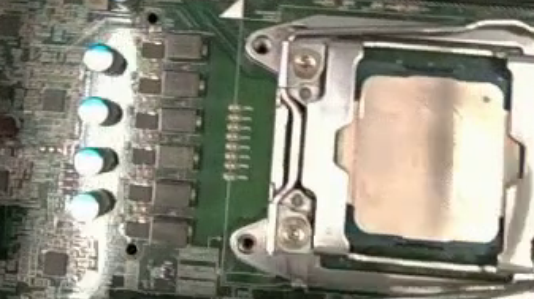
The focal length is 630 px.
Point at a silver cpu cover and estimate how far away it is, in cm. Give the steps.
Location: (428, 158)
Edge pixels: (417, 294), (425, 26)
Apparent size = sqrt((425 - 417)^2 + (294 - 26)^2) = 268 px
Real size: about 7.4 cm
Depth = focal length * real size / apparent size = 630 * 7.4 / 268 = 17.4 cm
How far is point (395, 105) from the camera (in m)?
0.170
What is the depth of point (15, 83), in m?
0.182
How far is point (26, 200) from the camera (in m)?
0.179
